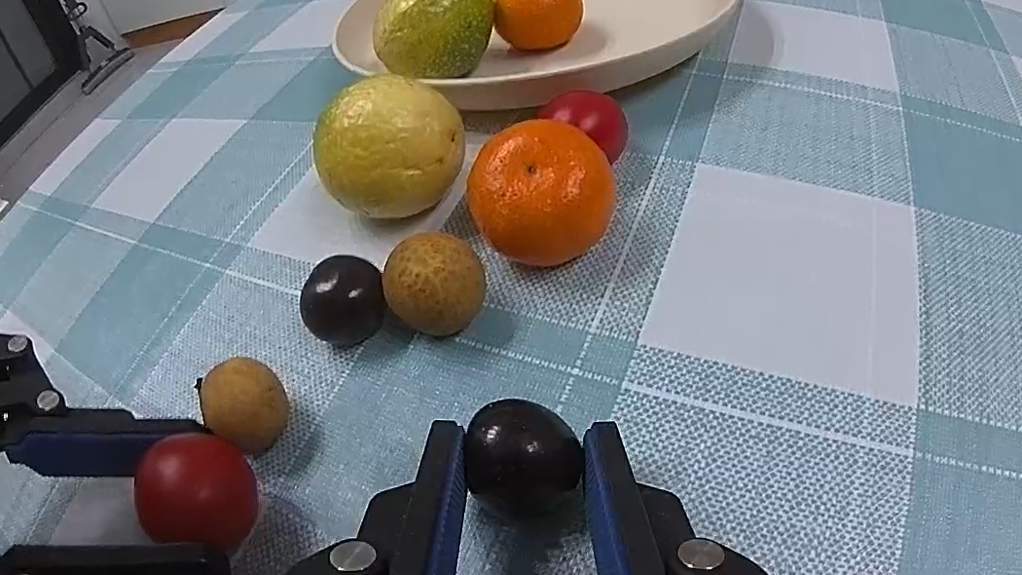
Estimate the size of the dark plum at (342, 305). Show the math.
Physical size ≈ 2.7 cm
Opposite edges: (334, 255), (349, 348)
Size in the image = √((349 - 334)² + (348 - 255)²) = 94 px
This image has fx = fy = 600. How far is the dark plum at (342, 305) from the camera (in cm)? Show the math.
Depth = focal length · physical size / size in the image = 600 · 2.7 / 94 = 17.2 cm
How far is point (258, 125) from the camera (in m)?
0.274
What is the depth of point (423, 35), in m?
0.216
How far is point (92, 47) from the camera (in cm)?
177.7
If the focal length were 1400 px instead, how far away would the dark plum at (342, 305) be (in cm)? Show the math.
Depth = focal length · physical size / size in the image = 1400 · 2.7 / 94 = 40.2 cm
